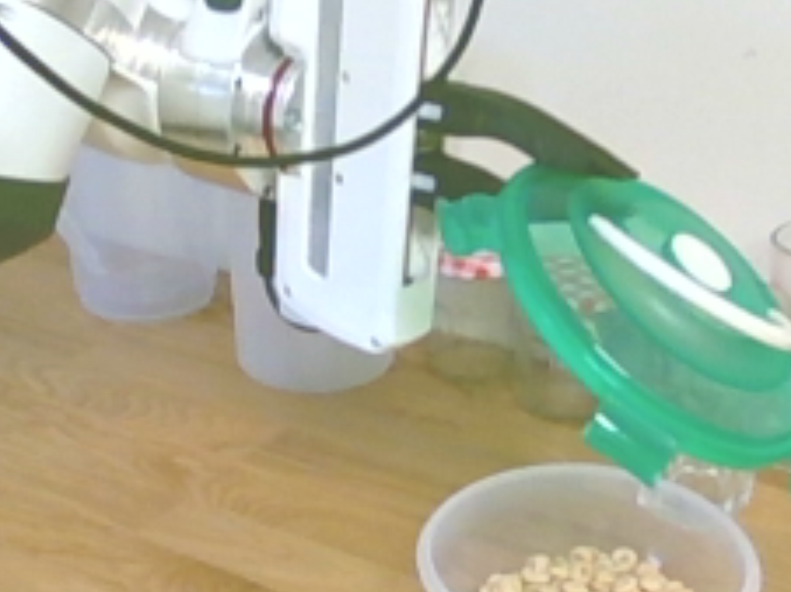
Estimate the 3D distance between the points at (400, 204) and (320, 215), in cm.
4.7
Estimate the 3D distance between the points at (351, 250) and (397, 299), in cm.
3.1
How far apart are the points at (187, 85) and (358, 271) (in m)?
0.11
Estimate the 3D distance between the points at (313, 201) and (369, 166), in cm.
4.1
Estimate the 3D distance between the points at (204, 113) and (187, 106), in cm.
1.1
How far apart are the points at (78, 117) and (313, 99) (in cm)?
10.4
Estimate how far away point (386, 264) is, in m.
0.62
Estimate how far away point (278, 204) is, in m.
0.64
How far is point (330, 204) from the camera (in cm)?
62.6
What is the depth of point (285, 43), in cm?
60.5
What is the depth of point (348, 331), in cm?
64.2
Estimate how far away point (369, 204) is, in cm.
61.2
